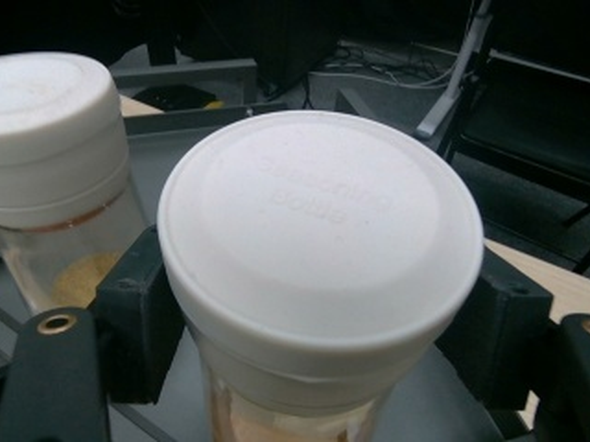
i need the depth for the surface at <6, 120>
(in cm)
Roughly 9.9 cm.

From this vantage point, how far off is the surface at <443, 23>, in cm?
It's 226.8 cm away.

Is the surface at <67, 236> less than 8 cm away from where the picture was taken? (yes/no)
No.

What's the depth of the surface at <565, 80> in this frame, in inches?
Depth: 47.9 in.

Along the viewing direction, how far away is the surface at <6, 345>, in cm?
Somewhere near 16.8 cm.

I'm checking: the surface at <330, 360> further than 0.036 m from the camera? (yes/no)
Yes.

